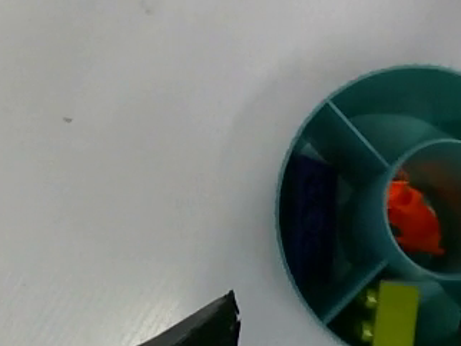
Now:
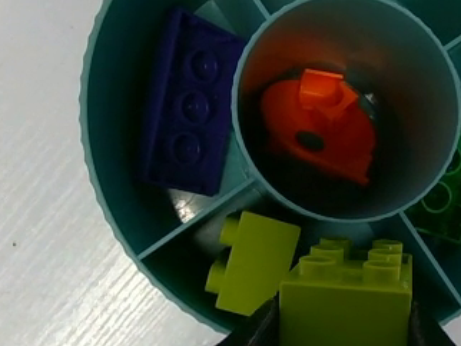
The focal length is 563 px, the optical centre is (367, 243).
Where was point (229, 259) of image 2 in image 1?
[374, 316]
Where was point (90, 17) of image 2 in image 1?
[214, 164]
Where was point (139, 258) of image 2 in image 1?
[321, 323]
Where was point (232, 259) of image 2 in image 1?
[376, 316]
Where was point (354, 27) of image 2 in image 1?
[431, 156]
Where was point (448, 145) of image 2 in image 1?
out of view
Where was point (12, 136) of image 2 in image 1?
[167, 257]
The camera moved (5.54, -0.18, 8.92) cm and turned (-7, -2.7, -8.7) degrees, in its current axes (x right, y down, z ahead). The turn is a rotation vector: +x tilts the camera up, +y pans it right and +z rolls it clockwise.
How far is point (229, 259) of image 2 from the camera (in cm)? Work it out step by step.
Same point in image 1: (374, 316)
Lens distortion: small
Corrected for the turn = (374, 316) rotated by (7, 2.7, 8.7) degrees = (394, 249)
Parallax in x = 394 - 229 = 165 px
Pixels from centre = 394 - 367 = 27 px
Depth = (focal length * move right - pixels from centre * move ahead) / parallax = (563 * 5.54 - 27 * 8.92) / 165 = (3119.02 - 240.84) / 165 = 2878.18 / 165 = 17.4 cm
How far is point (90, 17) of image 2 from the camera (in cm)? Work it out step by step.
Same point in image 1: (214, 164)
Lens distortion: small
Corrected for the turn = (214, 164) rotated by (7, 2.7, 8.7) degrees = (257, 73)
Parallax in x = 257 - 90 = 167 px
Pixels from centre = 257 - 367 = -110 px
Depth = (focal length * move right - pixels from centre * move ahead) / parallax = (563 * 5.54 - (-110) * 8.92) / 167 = (3119.02 - (-981.2)) / 167 = 4100.22 / 167 = 24.6 cm
